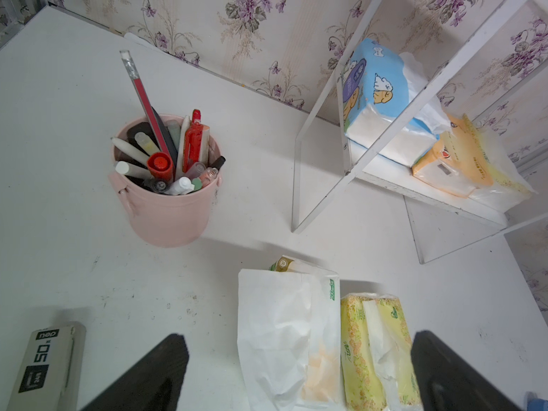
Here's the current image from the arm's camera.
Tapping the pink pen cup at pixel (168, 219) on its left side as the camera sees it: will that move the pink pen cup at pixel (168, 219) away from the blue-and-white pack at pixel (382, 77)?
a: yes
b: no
b
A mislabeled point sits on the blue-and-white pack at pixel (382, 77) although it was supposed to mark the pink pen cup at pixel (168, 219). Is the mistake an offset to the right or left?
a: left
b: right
b
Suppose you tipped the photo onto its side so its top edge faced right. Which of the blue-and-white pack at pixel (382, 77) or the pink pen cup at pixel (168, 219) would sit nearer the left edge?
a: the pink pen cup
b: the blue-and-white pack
a
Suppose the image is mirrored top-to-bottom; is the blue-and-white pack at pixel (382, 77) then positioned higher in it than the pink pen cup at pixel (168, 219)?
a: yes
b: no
b
